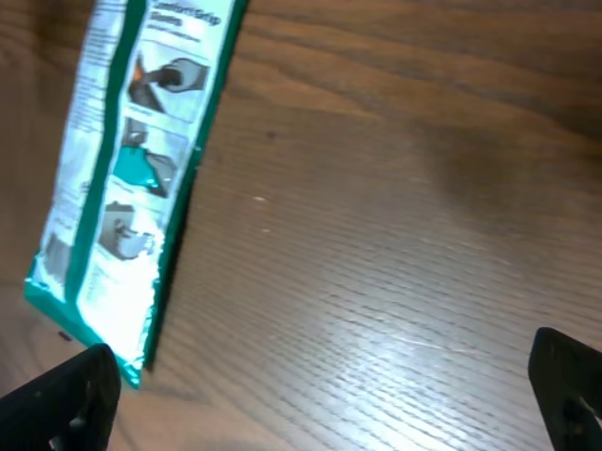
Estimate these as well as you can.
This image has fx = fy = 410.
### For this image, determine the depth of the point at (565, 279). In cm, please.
15.4 cm from the camera.

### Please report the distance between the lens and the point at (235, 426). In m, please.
About 0.238 m from the camera.

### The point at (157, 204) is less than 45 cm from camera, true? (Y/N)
Y

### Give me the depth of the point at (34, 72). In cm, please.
Approximately 34.1 cm.

